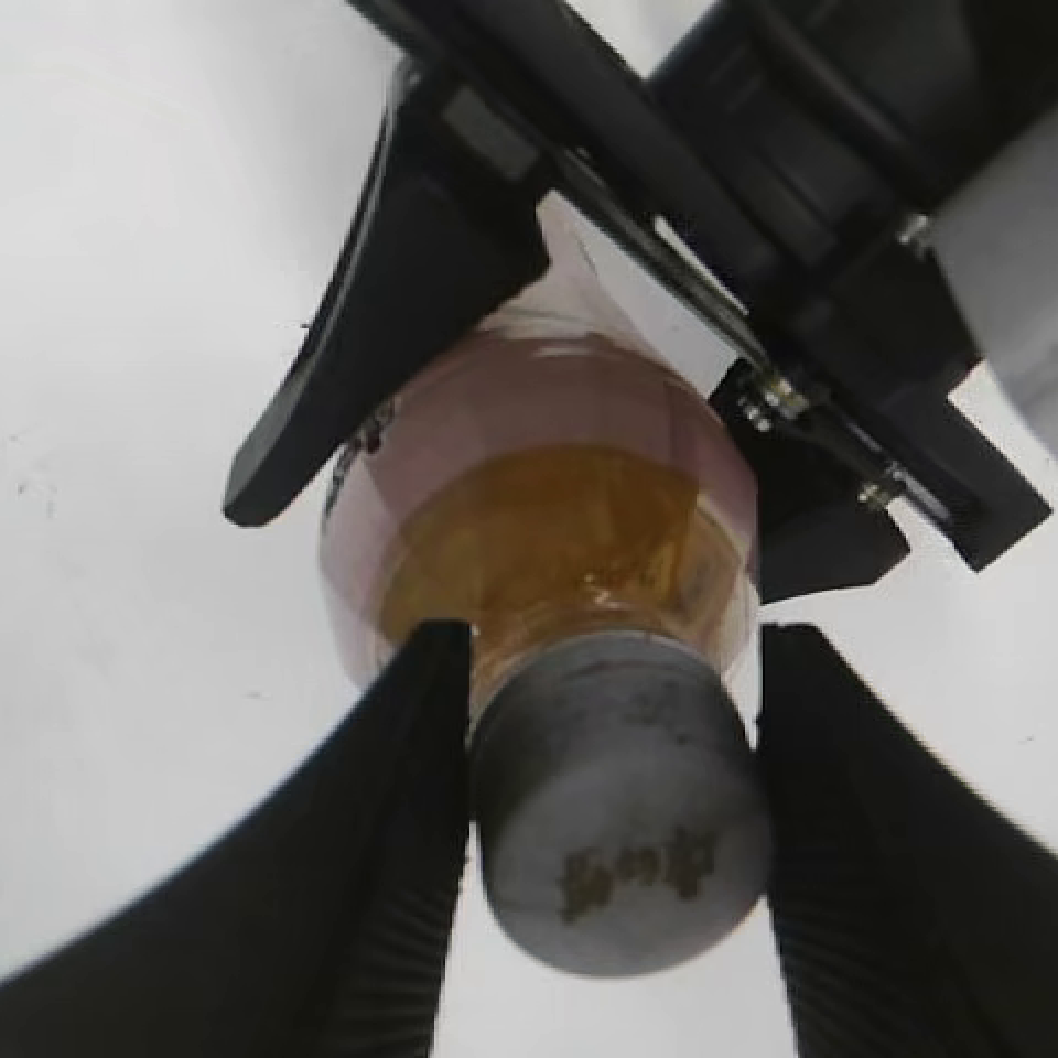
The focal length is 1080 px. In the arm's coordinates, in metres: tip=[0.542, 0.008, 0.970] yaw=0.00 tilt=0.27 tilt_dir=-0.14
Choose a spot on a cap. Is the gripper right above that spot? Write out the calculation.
Cap: pixel (624, 834)
Spot straight below the gripper: (621, 714)
Gap right in the picture ≈ -0.008 m
Gap up in the picture ≈ 0.008 m, ignoring height (the point only appears below the landing spot because of the viewpoint)
Picture right, in the arm's axes = (cos(yaw), sin(yaw)) = (cos(0.00), sin(0.00)) = (1.000, 0.000)
Picture up, in the arm's axes = (-sin(yaw), cos(yaw)) = (0.000, 1.000)
Move = gap right × picture right + gap up × picture up = -0.008 × (1.000, 0.000) + 0.008 × (0.000, 1.000) = (-0.008, 0.008) m
New position = tip + move = (0.542, 0.008) + (-0.008, 0.008) = (0.534, 0.016) m
Length of the move = √((-0.008)² + 0.008²) = 0.011 m
Lined up (within 0.02 m)? 0.011 < 0.02, so yes
